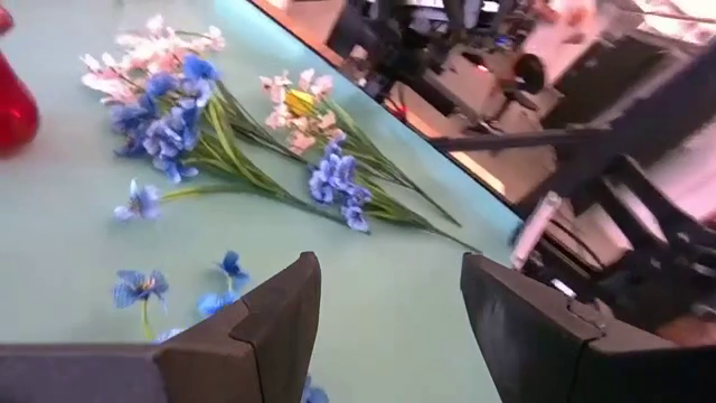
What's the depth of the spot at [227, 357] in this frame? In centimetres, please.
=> 4.8
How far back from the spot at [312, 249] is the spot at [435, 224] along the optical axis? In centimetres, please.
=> 16.8
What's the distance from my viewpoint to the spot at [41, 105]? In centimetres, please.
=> 31.5
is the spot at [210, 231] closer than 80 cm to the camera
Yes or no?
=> Yes
